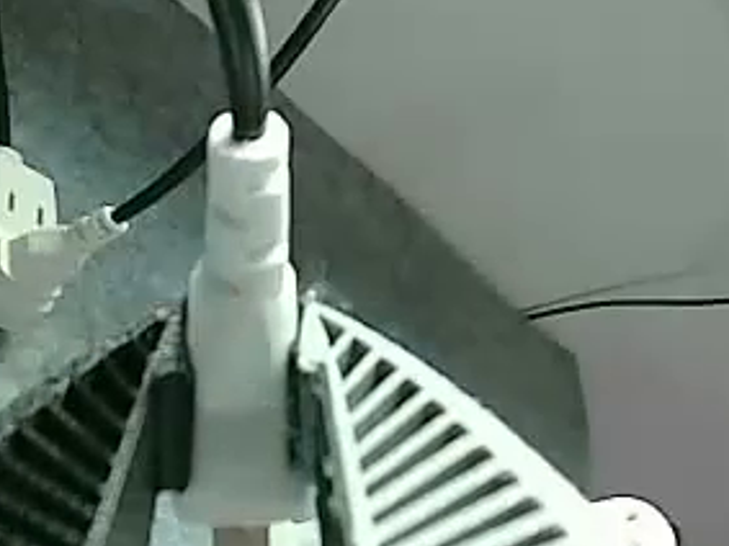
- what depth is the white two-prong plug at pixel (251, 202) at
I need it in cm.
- About 11 centimeters
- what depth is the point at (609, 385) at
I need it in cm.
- About 83 centimeters
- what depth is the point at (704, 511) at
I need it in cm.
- About 104 centimeters
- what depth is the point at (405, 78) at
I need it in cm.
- About 55 centimeters
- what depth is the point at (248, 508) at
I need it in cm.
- About 13 centimeters
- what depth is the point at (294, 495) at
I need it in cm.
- About 13 centimeters
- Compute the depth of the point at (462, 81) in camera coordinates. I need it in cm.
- About 55 centimeters
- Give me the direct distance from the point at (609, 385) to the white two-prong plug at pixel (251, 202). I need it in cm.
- About 75 centimeters
